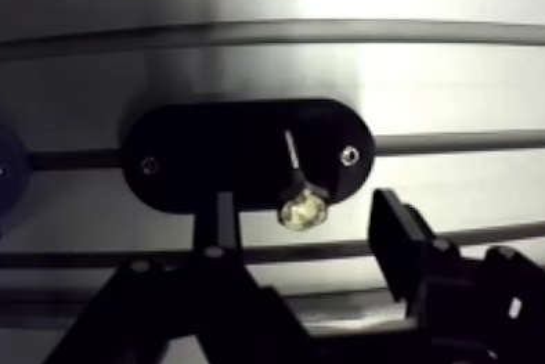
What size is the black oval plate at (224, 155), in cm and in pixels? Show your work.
Actual size ≈ 10.5 cm
Edges: (119, 161), (376, 150)
Size in the image = √((376 - 119)² + (161 - 150)²) = 257 px
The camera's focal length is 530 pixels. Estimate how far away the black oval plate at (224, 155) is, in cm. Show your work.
Depth = focal length × actual size / size in the image = 530 × 10.5 / 257 = 21.7 cm
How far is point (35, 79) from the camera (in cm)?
21.3
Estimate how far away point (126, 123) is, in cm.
21.9
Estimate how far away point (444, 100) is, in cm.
21.5
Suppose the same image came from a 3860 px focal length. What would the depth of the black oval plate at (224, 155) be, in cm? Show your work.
Depth = focal length × actual size / size in the image = 3860 × 10.5 / 257 = 157.7 cm
